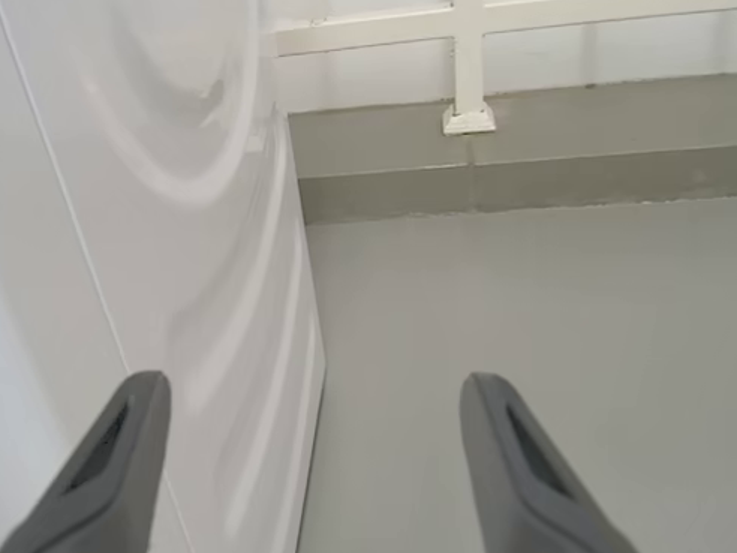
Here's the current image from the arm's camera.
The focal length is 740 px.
pixel (713, 203) z distance from camera (mm): 1019
proximity winner pixel (376, 62) vs pixel (592, 364): pixel (592, 364)
estimated 3D distance, pixel (376, 62) to pixel (592, 364) (mm): 635
shallower of pixel (703, 141) and pixel (149, 349): pixel (149, 349)
pixel (288, 38) vs pixel (65, 258) nearer camera: pixel (65, 258)
3D distance between pixel (713, 203) and pixel (65, 258) (mm): 958
measured distance pixel (288, 38) to pixel (703, 141) (mm): 577
